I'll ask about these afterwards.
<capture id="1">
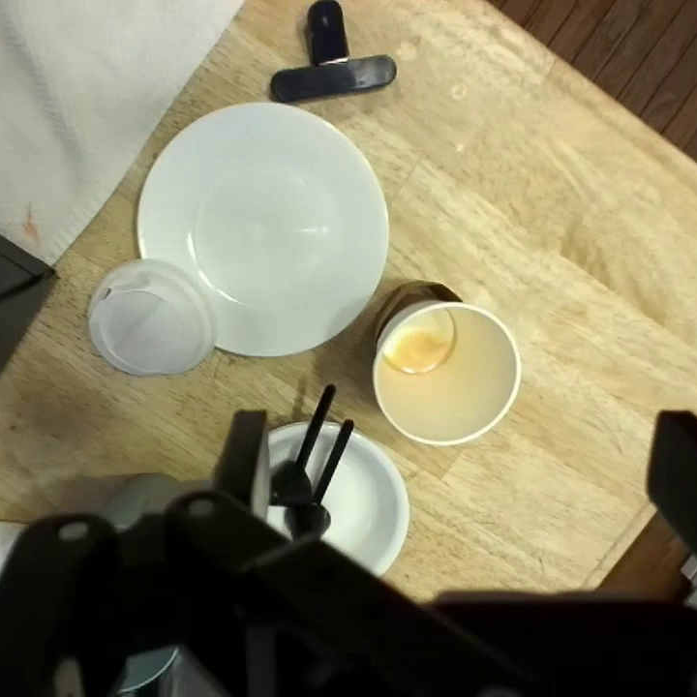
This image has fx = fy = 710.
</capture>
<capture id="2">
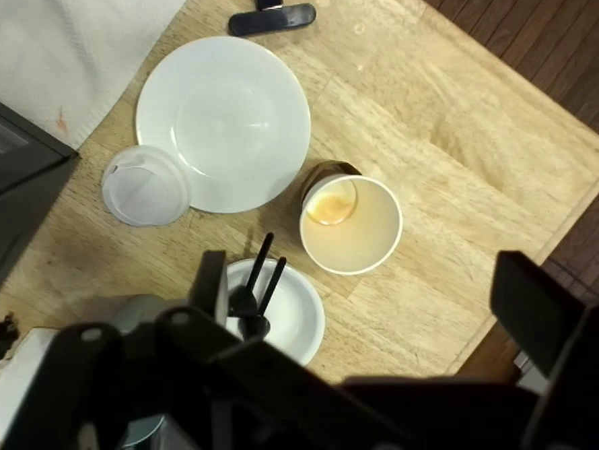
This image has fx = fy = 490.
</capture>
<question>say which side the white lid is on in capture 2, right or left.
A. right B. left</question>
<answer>B. left</answer>
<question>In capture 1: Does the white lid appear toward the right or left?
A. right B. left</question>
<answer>B. left</answer>
